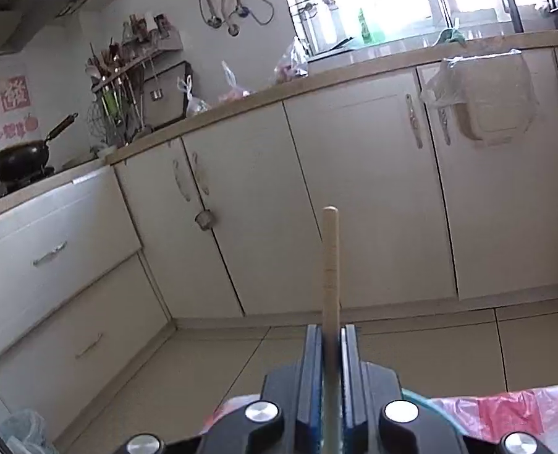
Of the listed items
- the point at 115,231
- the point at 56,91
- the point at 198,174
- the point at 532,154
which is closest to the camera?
the point at 532,154

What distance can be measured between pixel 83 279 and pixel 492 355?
1271mm

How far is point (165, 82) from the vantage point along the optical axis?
163.5 centimetres

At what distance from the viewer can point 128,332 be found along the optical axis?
1.317 metres

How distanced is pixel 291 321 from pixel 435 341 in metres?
0.509

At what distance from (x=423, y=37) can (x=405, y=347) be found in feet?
3.788

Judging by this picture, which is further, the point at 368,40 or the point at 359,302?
the point at 368,40

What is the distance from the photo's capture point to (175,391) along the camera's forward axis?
3.816ft

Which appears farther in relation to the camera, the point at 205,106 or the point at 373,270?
the point at 205,106

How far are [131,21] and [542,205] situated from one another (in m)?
1.922

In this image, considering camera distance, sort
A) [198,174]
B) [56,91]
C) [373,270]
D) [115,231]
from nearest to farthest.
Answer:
1. [373,270]
2. [198,174]
3. [115,231]
4. [56,91]

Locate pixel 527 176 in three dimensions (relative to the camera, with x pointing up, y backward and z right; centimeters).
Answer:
(13.8, -81.8, 62.9)

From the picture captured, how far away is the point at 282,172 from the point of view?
1099 mm

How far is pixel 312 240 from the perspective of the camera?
3.754 feet

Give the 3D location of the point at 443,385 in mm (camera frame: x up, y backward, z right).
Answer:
(-398, -831, 406)

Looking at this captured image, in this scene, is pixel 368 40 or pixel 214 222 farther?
pixel 368 40

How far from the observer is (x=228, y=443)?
0.067 m

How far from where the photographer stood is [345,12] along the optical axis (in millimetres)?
1393

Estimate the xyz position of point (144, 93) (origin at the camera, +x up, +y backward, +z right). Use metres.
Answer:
(0.634, -1.661, -0.653)

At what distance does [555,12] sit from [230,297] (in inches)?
63.94

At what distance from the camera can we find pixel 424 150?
3.002 ft

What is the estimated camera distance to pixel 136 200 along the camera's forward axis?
1.352m

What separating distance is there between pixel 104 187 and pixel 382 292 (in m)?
1.027
